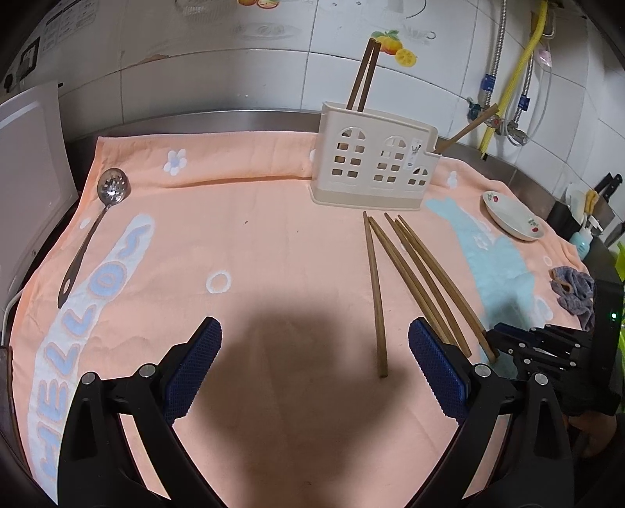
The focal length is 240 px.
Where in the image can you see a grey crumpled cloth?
(574, 291)

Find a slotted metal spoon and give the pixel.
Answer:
(98, 223)

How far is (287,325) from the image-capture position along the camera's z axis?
19.5 cm

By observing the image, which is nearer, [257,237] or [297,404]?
[297,404]

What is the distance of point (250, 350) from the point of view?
173 mm

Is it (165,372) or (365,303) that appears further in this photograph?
(365,303)

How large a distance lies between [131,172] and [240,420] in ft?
1.307

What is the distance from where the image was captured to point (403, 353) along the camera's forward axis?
187mm

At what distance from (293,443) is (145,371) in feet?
0.379

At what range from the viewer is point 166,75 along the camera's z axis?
0.254m

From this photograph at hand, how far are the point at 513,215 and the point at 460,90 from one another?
326mm

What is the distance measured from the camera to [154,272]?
0.211 metres

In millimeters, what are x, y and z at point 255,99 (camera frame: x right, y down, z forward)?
(-97, -251, 329)

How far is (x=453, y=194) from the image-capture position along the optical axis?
18.66 inches

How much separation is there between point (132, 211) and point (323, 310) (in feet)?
1.012

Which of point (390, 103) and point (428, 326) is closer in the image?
point (428, 326)

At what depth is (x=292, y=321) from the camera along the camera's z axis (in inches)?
7.85

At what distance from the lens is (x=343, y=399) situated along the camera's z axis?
15.4 cm

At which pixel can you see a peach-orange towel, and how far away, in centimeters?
[254,242], 26.5 centimeters

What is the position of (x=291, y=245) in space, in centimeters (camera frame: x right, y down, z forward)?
(-2.6, -0.9, 27.1)
